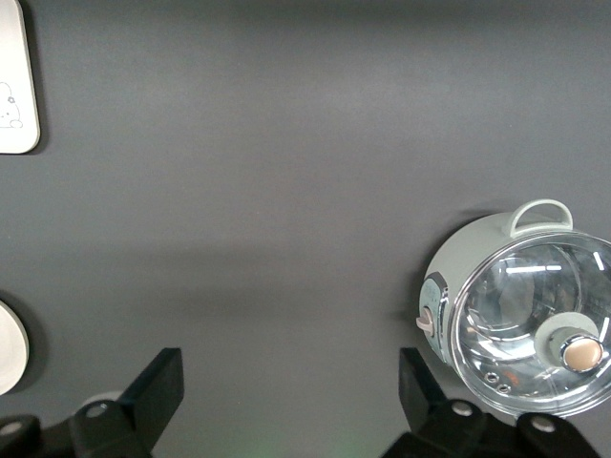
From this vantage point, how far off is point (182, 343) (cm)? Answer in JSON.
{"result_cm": 60.9}
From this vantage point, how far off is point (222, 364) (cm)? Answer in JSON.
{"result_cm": 61.6}
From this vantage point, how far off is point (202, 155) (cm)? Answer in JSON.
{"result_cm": 54.1}
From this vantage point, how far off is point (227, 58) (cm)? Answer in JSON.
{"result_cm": 51.2}
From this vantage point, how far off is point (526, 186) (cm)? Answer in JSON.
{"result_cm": 54.1}
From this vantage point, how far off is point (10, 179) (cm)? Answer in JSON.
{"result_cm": 55.5}
